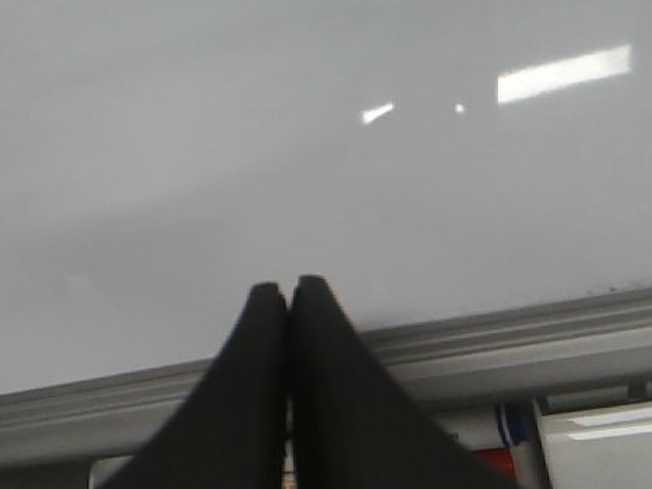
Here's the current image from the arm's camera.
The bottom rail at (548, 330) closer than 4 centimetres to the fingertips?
no
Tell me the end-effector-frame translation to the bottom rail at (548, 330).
right by 5.7 centimetres, then down by 2.5 centimetres, then forward by 3.5 centimetres
